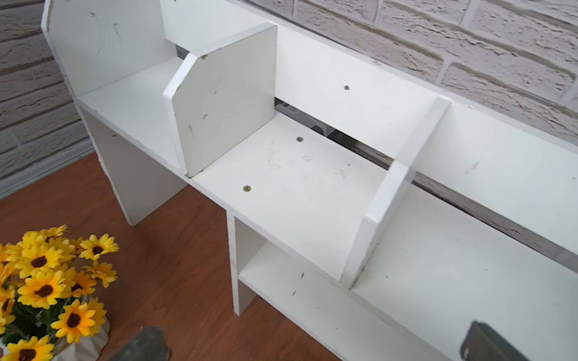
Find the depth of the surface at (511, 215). Roughly 27.4 cm.
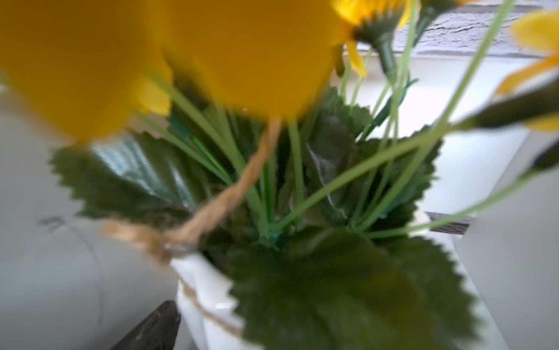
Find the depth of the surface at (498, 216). Roughly 11.6 cm.
